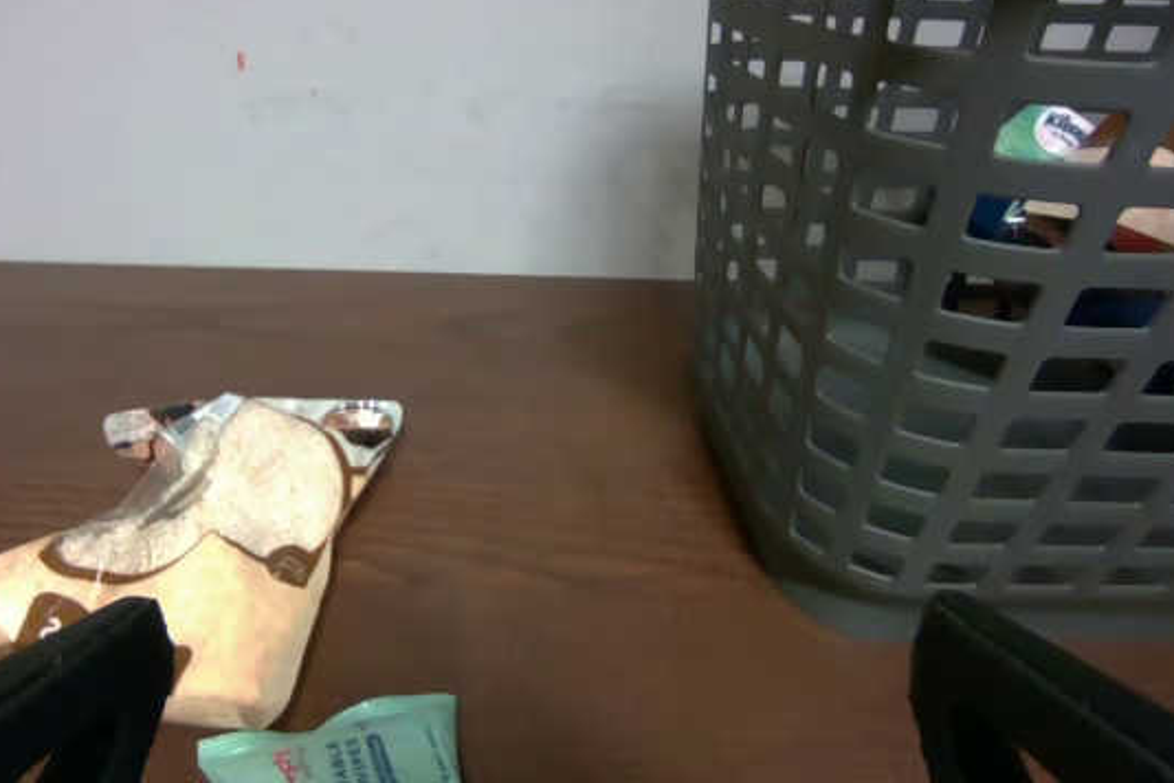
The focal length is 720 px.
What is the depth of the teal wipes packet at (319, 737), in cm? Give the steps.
Physical size ≈ 8.2 cm
Opposite edges: (207, 737), (458, 737)
Size in pixels = 458 - 207 = 251 px
Distance = focal length * physical size / size in pixels = 720 * 8.2 / 251 = 23.5 cm
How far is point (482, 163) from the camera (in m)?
0.564
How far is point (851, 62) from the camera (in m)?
0.201
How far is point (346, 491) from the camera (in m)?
0.356
